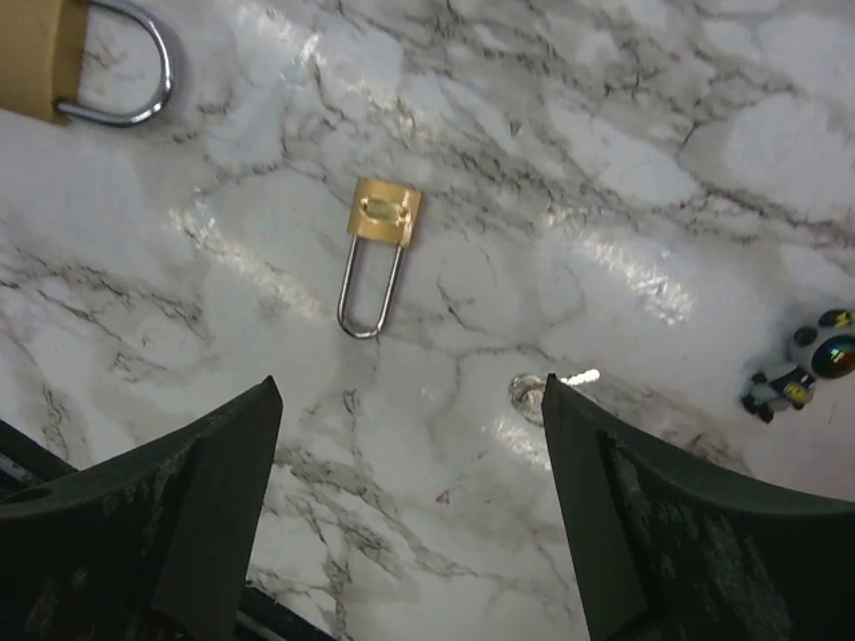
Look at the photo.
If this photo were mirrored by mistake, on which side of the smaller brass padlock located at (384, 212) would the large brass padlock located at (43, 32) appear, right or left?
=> Right
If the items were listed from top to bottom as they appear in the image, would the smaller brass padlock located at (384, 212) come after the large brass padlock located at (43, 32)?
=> Yes
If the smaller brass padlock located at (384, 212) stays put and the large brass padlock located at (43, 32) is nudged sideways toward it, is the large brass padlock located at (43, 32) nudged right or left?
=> Right
